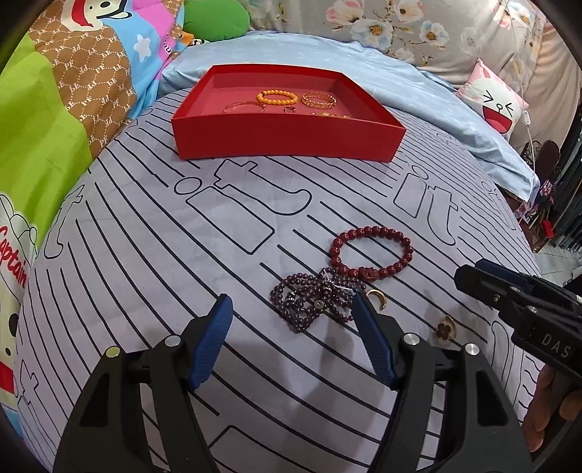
- Which has the lower depth value, the red tray at pixel (287, 140) or pixel (191, 366)? If it isn't there, say n/a.
- Pixel (191, 366) is closest.
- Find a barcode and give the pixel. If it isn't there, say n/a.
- n/a
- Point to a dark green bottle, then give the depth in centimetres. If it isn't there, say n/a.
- n/a
